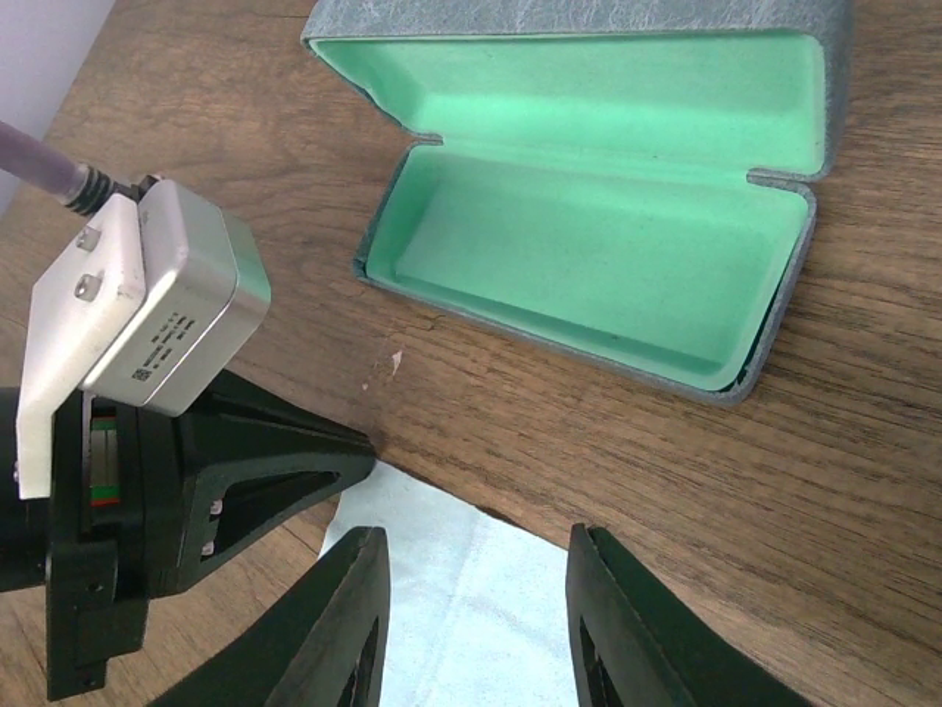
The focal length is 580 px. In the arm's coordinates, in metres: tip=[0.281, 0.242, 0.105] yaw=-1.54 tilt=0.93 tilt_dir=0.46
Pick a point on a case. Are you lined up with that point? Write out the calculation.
Case: pixel (599, 198)
Where the gripper would land if it went straight down: (627, 571)
Error right in the image ≈ 0.003 m
Error up in the image ≈ 0.129 m
Image right, in the arm's axes = (cos(yaw), sin(yaw)) = (cos(-1.54), sin(-1.54)) = (0.031, -1.000)
Image up, in the arm's axes = (-sin(yaw), cos(yaw)) = (1.000, 0.031)
Move = error right × image right + error up × image up = 0.003 × (0.031, -1.000) + 0.129 × (1.000, 0.031) = (0.129, 0.001) m
New position = tip + move = (0.281, 0.242) + (0.129, 0.001) = (0.410, 0.243) m
Distance to move = √(0.129² + 0.001²) = 0.129 m
Lined up (within 0.02 m)? 0.129 ≥ 0.02, so no
